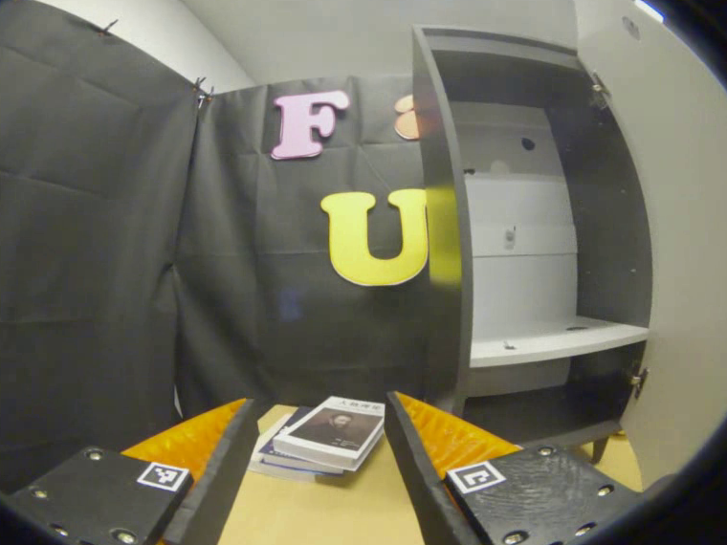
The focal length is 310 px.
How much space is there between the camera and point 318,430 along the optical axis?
0.15 m

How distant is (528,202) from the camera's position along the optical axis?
18.3 cm

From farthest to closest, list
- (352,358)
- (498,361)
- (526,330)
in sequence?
(352,358), (526,330), (498,361)

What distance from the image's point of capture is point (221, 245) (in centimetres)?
26.7

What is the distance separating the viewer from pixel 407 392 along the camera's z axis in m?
0.25

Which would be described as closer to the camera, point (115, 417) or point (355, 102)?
point (115, 417)

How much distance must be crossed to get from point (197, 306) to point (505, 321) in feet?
0.85

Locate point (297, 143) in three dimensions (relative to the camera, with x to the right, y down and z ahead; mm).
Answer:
(-66, -151, 286)

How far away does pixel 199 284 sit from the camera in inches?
10.29

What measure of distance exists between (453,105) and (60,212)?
1.033 ft

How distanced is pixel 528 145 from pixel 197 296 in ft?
1.05

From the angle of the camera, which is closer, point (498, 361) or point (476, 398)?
point (498, 361)

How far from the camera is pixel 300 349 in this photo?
0.840 feet

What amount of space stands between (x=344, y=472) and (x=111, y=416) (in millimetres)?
206

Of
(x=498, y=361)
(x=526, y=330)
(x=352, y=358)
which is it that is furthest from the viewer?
(x=352, y=358)

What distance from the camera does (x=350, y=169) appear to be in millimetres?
279

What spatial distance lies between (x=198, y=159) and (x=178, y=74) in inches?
5.85

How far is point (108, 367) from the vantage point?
0.589 feet

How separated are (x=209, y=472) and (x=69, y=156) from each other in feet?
0.89

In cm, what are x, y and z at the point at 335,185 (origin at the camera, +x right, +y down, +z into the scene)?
(-2.5, -9.3, 27.6)

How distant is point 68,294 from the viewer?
152 millimetres

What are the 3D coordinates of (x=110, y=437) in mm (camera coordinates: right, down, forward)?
(-215, 175, 162)
